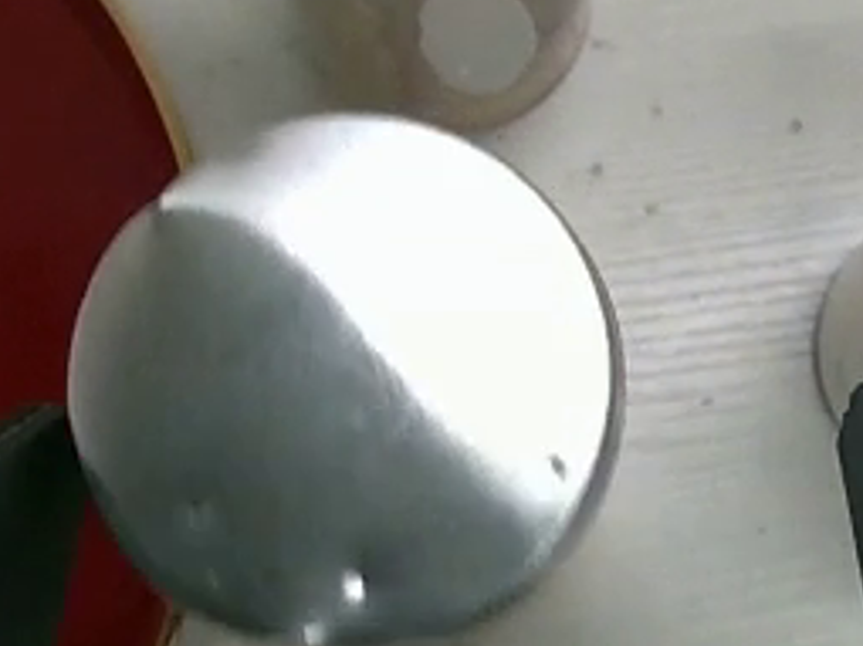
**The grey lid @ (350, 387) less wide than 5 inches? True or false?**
true

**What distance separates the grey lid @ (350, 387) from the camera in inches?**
roughly 5.4 inches

